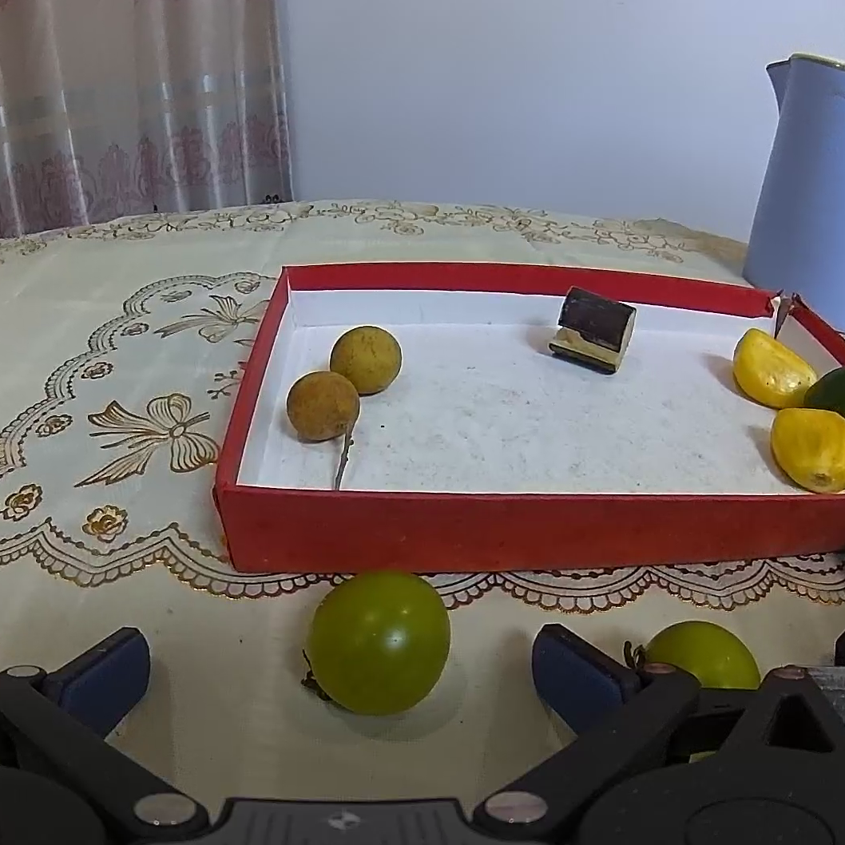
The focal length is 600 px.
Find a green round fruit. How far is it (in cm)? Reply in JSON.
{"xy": [380, 630], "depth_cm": 13.1}
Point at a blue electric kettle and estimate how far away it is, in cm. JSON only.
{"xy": [807, 198], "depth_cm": 33.0}
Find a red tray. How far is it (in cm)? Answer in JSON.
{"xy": [513, 458], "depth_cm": 22.0}
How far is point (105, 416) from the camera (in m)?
0.26
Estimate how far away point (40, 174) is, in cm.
78.5
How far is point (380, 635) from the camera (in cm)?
13.0
